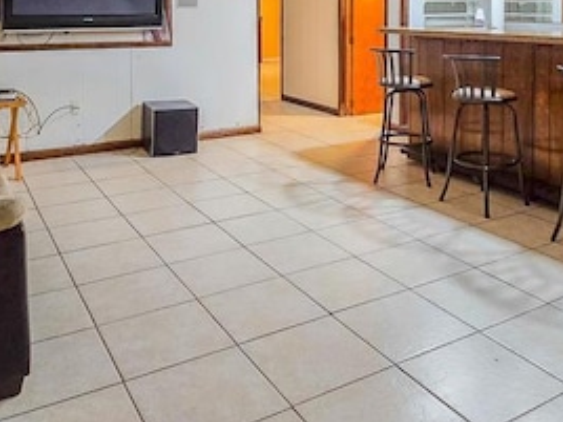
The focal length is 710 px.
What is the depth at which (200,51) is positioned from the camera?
761cm

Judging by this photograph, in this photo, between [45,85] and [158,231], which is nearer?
[158,231]

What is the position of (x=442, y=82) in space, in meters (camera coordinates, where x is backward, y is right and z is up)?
(-5.72, 1.33, 1.06)

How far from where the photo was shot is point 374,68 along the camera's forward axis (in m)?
9.14

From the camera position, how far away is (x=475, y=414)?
242 cm

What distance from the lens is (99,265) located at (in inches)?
160

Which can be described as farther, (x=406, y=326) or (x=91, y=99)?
(x=91, y=99)

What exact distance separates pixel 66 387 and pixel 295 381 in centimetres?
84

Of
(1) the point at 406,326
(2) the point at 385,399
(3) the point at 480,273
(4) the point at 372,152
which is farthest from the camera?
(4) the point at 372,152

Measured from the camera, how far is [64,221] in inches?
195

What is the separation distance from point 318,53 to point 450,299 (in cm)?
642

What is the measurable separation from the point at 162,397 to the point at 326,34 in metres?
7.10

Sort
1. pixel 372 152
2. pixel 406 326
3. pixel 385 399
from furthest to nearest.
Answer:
pixel 372 152 > pixel 406 326 > pixel 385 399

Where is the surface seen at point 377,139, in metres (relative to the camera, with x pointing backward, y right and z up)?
(-7.44, 1.02, 0.76)

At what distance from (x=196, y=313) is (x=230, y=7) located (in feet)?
16.7

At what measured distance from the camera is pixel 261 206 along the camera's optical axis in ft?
16.8

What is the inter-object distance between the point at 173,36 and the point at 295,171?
2251 mm

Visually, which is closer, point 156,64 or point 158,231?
point 158,231

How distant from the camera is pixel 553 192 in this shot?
15.9 ft

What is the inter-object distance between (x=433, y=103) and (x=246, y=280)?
9.53ft

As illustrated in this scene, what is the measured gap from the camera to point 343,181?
18.9 feet

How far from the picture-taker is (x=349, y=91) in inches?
351

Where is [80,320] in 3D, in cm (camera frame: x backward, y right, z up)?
(-335, -88, -49)
